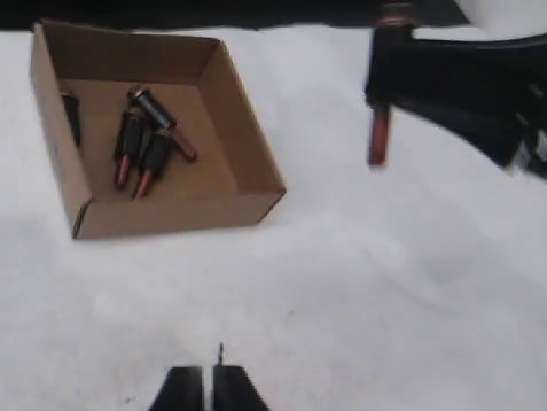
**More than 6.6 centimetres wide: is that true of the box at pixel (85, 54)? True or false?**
True.

